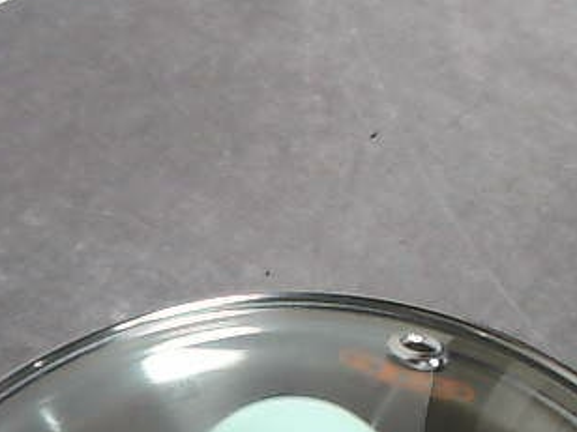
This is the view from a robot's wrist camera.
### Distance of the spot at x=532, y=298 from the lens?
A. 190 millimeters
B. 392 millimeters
B.

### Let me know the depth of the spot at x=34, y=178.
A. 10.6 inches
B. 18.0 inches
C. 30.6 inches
B.

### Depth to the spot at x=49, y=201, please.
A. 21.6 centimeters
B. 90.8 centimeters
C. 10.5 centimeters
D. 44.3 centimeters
D.

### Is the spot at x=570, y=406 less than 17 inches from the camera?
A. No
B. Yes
B.

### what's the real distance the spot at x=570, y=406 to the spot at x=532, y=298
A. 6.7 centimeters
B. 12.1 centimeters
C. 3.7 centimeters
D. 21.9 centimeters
D.

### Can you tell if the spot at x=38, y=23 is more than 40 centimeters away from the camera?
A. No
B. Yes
B.

